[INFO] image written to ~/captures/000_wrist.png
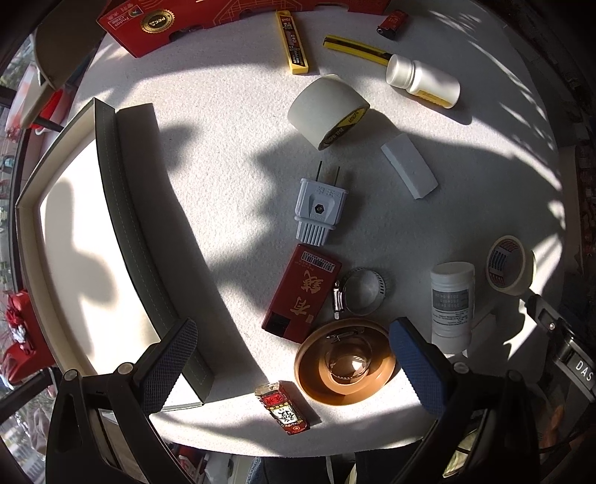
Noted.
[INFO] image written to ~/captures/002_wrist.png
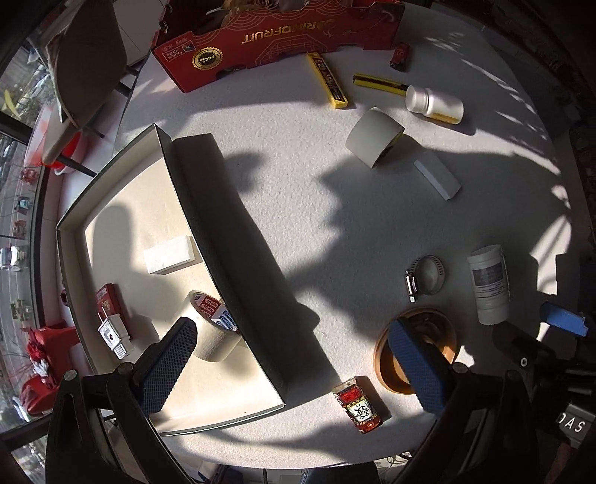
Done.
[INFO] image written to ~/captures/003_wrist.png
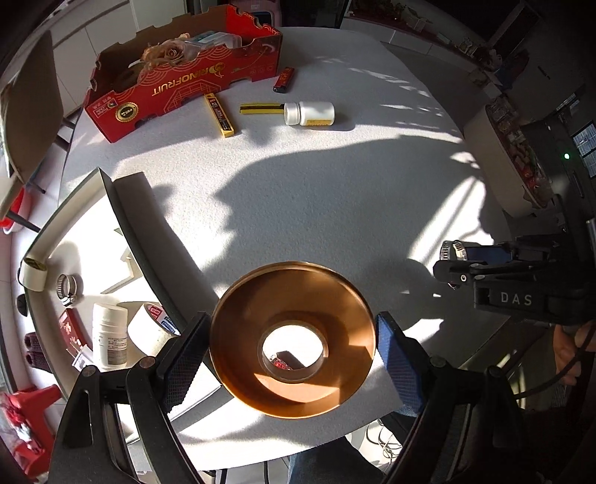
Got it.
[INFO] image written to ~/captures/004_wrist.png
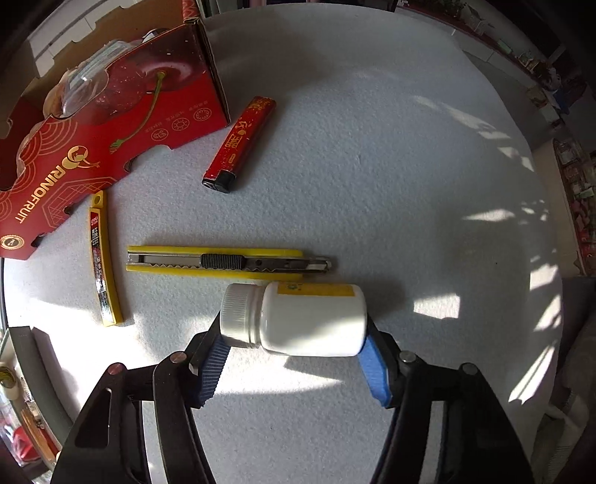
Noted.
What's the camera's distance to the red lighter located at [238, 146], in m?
0.128 m.
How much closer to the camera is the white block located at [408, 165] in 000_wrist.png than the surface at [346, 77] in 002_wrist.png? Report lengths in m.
0.044 m.
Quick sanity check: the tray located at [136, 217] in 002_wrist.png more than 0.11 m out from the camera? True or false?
True.
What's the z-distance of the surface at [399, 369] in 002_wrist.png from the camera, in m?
0.173 m.
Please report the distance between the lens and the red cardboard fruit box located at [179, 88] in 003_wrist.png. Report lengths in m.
0.232 m.
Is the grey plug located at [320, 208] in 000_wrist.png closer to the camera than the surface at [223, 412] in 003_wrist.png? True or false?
True.
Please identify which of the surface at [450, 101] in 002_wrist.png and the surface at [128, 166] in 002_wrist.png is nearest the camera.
The surface at [450, 101] in 002_wrist.png.
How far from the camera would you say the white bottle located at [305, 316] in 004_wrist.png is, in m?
0.091 m.
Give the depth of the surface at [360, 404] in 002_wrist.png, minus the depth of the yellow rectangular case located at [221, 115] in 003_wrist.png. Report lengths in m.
-0.090 m.
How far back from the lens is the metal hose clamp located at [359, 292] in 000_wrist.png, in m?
0.179 m.
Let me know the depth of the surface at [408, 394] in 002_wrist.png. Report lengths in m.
0.178 m.
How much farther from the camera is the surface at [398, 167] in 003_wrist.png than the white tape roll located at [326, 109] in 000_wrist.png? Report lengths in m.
0.175 m.
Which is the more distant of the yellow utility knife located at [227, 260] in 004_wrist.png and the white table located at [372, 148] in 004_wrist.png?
The white table.
